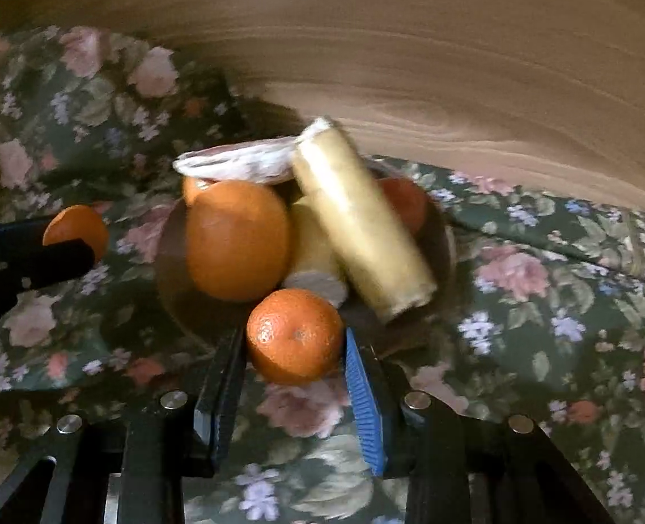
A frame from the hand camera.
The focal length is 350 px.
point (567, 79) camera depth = 0.207 m
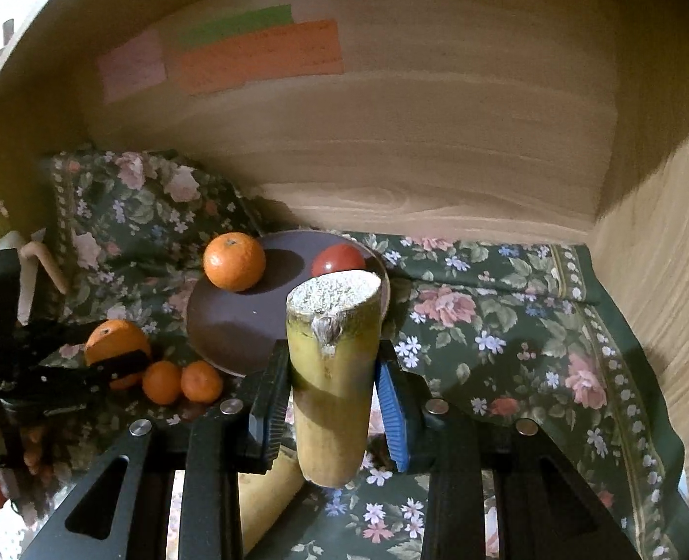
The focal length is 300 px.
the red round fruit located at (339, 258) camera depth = 0.262 m
